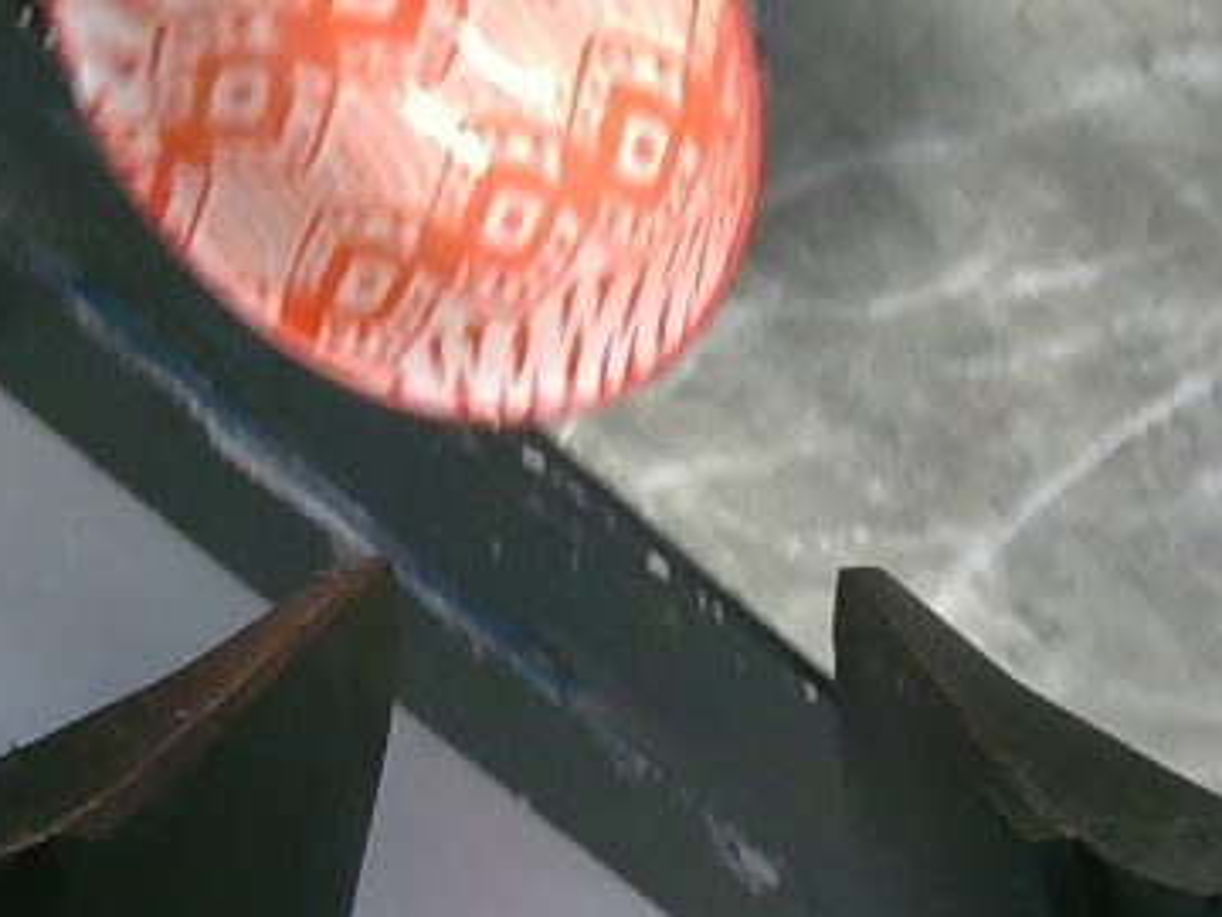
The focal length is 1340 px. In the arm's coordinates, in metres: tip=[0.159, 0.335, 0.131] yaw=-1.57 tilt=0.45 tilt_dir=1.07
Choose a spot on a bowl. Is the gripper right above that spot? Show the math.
Bowl: pixel (402, 18)
Spot straight below the gripper: (889, 158)
Offset right in the image ≈ -0.085 m
Offset up in the image ≈ 0.019 m
Image right, in the arm's axes = (cos(yaw), sin(yaw)) = (cos(-1.57), sin(-1.57)) = (0.001, -1.000)
Image up, in the arm's axes = (-sin(yaw), cos(yaw)) = (1.000, 0.001)
Move = offset right × image right + offset up × image up = -0.085 × (0.001, -1.000) + 0.019 × (1.000, 0.001) = (0.019, 0.085) m
Goal = tip + move = (0.159, 0.335) + (0.019, 0.085) = (0.178, 0.420) m
Length of the move = √(0.019² + 0.085²) = 0.087 m
Lined up (within 0.02 m)? 0.087 ≥ 0.02, so no
